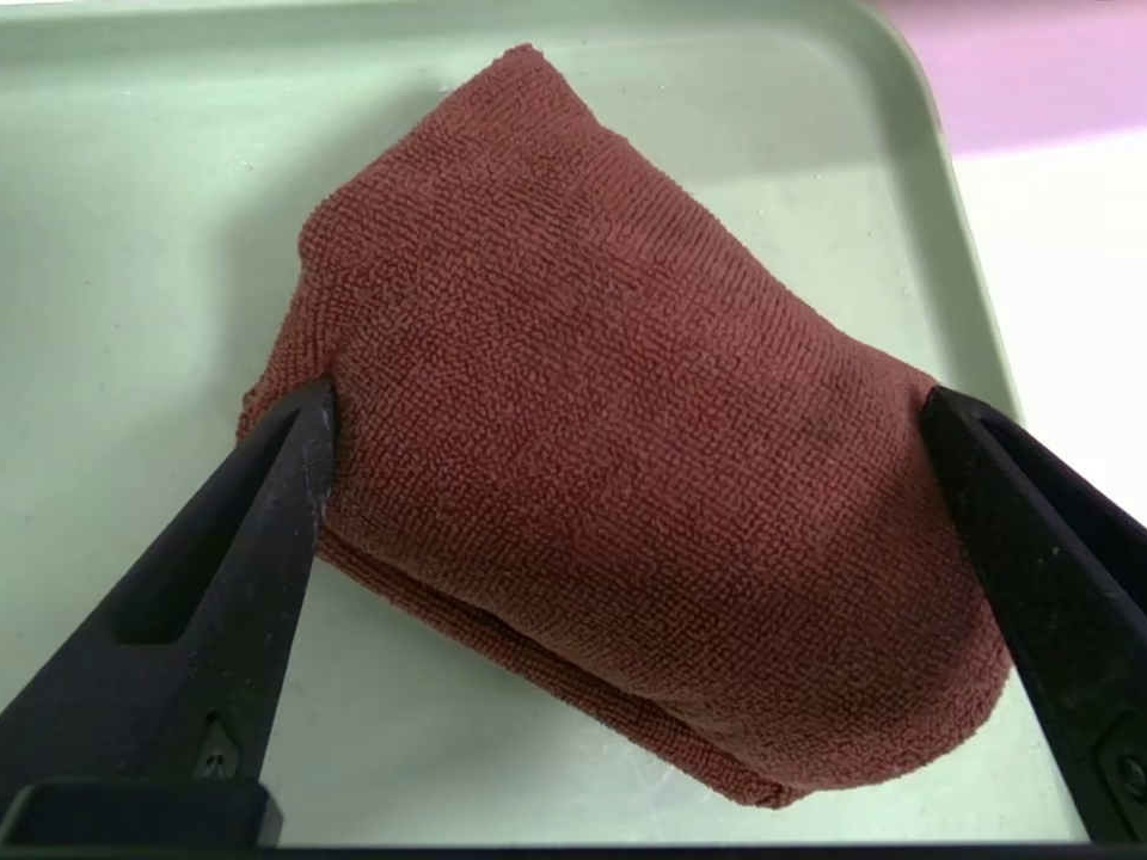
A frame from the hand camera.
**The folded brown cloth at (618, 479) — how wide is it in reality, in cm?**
7.9

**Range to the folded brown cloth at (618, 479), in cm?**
10.6

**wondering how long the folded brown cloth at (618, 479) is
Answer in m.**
0.125

